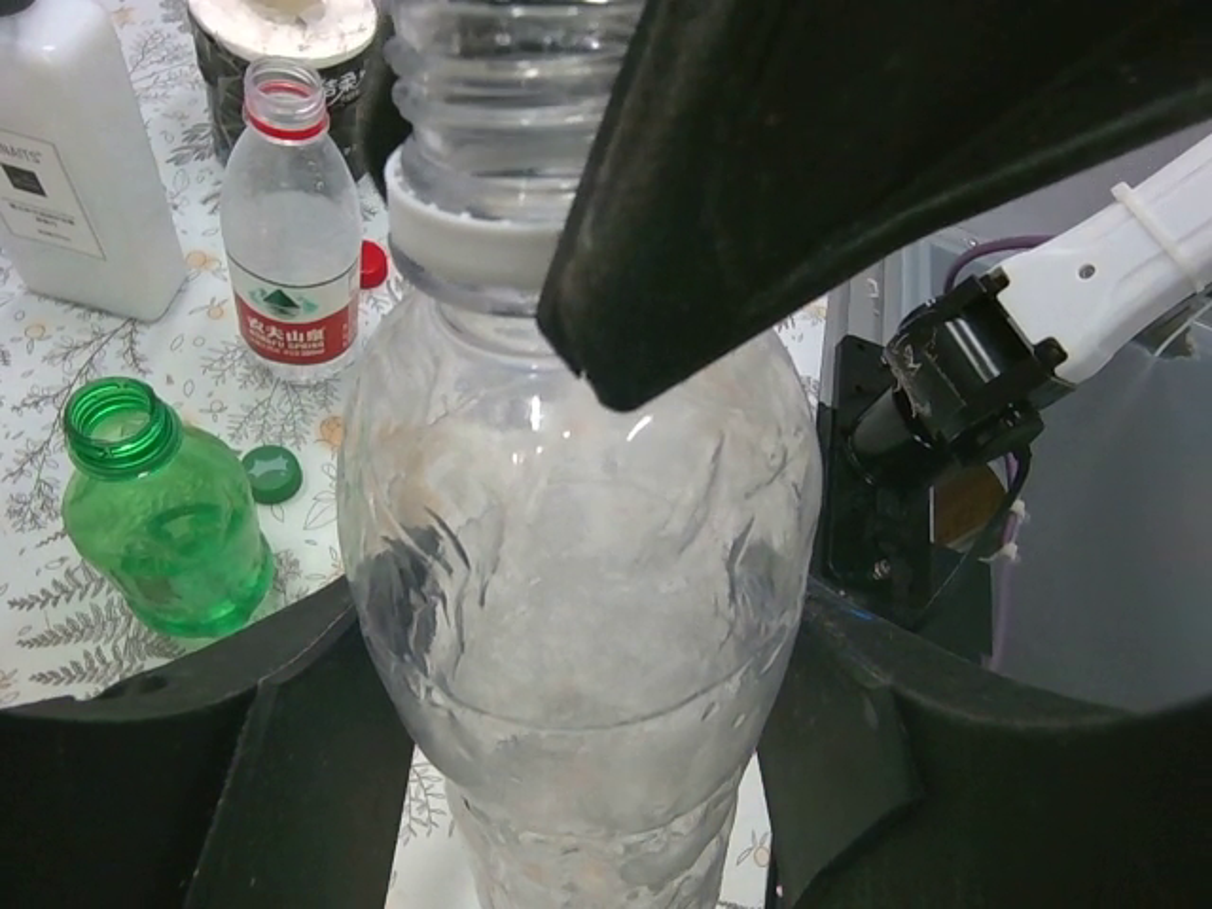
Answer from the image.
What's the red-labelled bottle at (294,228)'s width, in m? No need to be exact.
~0.06 m
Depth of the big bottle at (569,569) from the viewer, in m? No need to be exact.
~0.07 m
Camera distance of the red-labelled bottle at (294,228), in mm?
~327 mm
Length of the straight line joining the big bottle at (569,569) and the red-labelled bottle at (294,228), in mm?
~310 mm
